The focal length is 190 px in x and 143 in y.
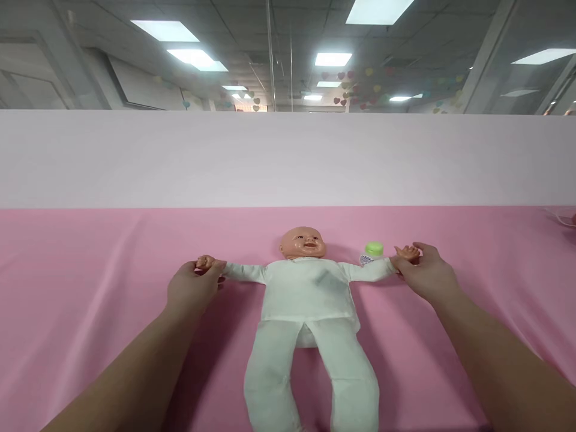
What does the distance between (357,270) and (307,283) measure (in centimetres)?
12.3

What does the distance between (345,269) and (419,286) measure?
14.8 centimetres

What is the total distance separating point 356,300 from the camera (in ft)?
1.30

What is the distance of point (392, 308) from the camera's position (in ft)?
1.19

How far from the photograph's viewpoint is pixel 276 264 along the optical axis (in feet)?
1.47

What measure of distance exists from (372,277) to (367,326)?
0.379 feet

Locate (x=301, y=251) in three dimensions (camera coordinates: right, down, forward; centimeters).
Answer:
(3.1, 10.6, 43.1)

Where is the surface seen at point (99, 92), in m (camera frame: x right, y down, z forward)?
(-1.651, -1.438, 1.828)

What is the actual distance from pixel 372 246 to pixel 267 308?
11.21 inches

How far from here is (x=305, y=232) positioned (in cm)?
46.7

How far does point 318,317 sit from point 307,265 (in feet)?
0.44

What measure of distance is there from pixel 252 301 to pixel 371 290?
0.846 ft

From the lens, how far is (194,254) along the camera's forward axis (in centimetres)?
58.2

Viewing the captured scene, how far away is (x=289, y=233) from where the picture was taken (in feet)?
1.61

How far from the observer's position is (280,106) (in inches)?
287.25

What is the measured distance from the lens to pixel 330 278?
1.240ft

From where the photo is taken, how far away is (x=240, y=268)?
44.1cm

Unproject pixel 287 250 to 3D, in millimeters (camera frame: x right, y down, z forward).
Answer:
(0, 111, 455)
